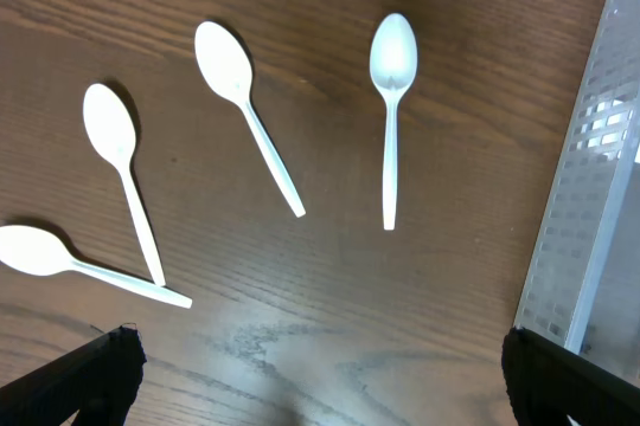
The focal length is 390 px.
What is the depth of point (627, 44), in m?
0.264
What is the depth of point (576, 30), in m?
0.309
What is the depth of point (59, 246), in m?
0.313
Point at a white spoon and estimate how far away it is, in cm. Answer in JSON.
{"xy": [108, 123], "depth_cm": 30.6}
